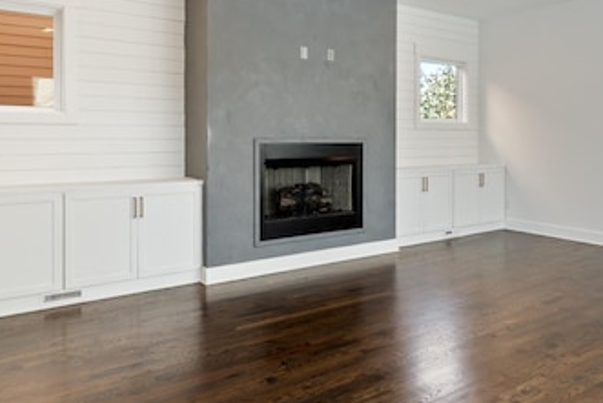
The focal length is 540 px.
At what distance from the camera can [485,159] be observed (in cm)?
757

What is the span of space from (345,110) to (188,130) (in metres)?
1.58

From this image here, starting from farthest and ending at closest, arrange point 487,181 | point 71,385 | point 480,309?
point 487,181
point 480,309
point 71,385

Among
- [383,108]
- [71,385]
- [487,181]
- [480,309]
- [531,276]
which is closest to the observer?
[71,385]

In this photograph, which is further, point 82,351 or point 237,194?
point 237,194

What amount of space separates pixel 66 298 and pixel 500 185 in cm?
530

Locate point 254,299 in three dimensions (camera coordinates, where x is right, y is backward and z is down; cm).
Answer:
(-34, -463, 78)

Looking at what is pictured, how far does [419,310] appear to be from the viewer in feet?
13.5

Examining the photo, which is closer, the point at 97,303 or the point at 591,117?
the point at 97,303

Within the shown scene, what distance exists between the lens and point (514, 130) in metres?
7.05

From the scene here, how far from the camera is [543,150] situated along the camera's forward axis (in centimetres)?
669

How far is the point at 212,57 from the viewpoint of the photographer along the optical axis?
498cm

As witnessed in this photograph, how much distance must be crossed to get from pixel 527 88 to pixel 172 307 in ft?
16.9

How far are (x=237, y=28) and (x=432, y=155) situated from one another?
11.2ft

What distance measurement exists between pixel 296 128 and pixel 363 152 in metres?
0.86

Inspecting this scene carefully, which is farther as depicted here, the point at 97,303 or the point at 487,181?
the point at 487,181

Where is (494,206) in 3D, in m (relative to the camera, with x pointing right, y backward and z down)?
(2.70, -7.24, 0.08)

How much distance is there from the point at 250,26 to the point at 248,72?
1.41 ft

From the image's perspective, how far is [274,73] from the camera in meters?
5.28

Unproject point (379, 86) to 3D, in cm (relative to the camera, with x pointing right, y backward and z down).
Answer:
(89, -590, -128)

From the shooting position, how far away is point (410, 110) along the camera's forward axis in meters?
7.02

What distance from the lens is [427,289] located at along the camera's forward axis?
4678 millimetres

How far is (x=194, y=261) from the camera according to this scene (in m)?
5.19
